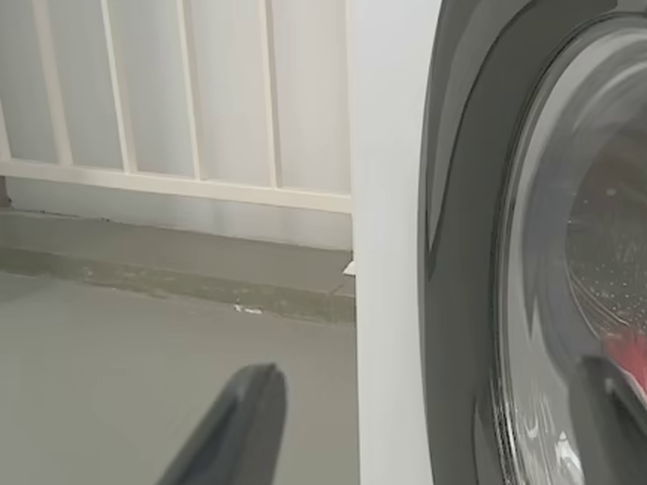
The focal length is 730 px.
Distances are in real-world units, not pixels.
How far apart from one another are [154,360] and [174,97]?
58.9 cm

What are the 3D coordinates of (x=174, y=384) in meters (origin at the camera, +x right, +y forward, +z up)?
(-0.247, 1.282, -0.243)

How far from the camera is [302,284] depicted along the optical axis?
1.561m

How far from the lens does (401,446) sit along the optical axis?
580 millimetres

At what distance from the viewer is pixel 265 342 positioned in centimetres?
142.8

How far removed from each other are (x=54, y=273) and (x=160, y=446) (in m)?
0.830

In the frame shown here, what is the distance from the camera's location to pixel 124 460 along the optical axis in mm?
1077

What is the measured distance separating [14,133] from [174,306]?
0.625 meters

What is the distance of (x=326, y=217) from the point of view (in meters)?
1.683

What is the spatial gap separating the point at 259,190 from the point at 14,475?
766mm

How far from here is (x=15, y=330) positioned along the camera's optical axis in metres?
1.544

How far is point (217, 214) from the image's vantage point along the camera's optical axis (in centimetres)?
179.9

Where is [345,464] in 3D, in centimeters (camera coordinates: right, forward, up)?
(3.1, 101.5, -31.3)

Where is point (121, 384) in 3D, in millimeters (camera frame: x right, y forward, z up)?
(-334, 1294, -243)

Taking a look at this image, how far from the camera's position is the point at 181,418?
1.171 metres

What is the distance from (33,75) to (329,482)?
1246 mm

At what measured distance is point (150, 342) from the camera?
1455mm
